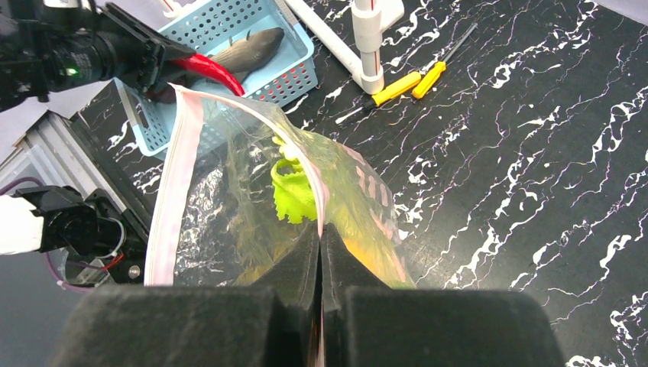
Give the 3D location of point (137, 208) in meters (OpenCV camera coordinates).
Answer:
(-0.315, 0.036, 0.556)

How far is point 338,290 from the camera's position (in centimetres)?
7.6

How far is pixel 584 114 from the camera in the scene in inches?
17.76

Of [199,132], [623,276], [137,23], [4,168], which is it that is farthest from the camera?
[4,168]

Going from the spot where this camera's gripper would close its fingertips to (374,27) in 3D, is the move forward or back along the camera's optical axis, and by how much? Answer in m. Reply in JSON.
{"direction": "forward", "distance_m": 0.226}

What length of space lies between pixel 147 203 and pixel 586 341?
0.644m

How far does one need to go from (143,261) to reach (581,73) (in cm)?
71.3

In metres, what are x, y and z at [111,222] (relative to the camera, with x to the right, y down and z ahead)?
(-0.331, 0.055, 0.511)

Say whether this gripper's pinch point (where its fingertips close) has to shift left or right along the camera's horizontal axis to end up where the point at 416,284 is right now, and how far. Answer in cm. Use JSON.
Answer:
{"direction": "right", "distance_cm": 12.2}

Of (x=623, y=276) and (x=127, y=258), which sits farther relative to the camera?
(x=127, y=258)

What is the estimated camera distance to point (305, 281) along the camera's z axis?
0.274ft

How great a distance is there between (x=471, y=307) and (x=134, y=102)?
610 millimetres

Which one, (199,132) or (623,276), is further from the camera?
(623,276)

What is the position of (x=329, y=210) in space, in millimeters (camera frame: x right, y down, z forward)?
(2, 10, 145)

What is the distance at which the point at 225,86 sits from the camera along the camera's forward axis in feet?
1.888

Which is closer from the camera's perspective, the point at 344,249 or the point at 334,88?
the point at 344,249

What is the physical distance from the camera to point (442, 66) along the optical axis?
0.498m

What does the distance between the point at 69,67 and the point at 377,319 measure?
0.459 m

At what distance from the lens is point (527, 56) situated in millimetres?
491

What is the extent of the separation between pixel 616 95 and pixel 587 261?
236mm

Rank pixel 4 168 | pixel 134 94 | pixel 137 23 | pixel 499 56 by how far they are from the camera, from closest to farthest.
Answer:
1. pixel 137 23
2. pixel 499 56
3. pixel 134 94
4. pixel 4 168

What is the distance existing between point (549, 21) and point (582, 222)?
0.309 meters

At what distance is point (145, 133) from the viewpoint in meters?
0.506

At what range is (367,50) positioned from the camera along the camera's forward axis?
0.412 meters

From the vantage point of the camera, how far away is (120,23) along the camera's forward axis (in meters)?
0.422

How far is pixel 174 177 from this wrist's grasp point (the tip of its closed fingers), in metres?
0.094

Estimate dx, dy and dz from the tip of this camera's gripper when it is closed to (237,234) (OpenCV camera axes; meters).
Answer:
(-0.052, 0.010, 0.057)
